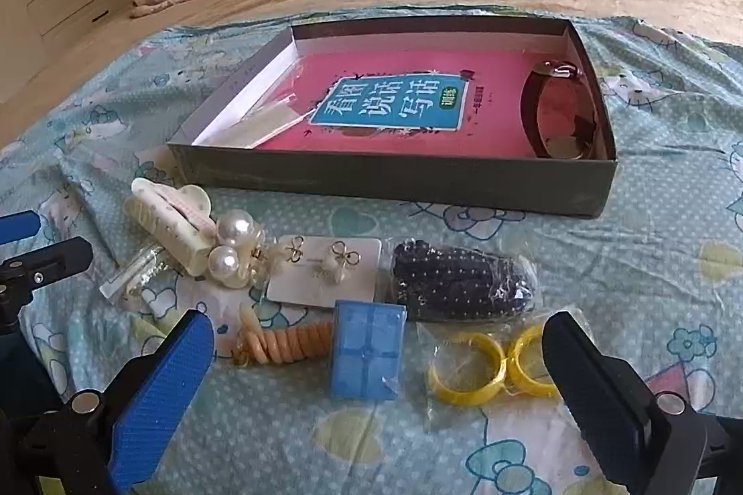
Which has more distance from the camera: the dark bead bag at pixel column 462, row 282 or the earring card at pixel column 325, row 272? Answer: The earring card
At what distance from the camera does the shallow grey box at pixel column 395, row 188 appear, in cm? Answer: 24.5 cm
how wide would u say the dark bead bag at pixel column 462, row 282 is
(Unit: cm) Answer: 3.5 cm
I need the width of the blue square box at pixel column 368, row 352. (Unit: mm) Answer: 30 mm
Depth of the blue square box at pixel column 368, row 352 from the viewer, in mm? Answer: 166 mm
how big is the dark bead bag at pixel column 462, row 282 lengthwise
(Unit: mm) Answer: 69 mm
